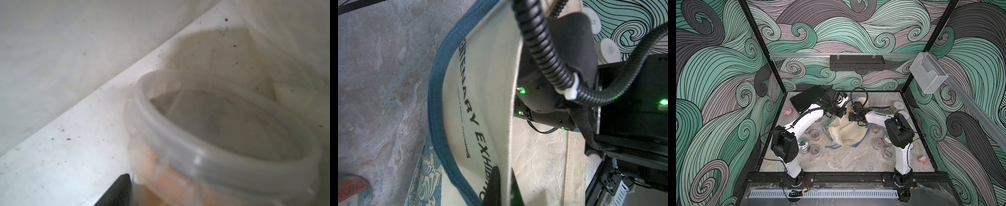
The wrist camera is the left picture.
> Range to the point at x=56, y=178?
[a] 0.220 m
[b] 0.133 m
b
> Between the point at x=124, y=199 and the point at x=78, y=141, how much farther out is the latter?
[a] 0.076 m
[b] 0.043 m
b
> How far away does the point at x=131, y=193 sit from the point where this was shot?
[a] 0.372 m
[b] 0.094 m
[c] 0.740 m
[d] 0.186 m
b
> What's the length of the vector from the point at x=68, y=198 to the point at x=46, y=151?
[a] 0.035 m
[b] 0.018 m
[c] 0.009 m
a
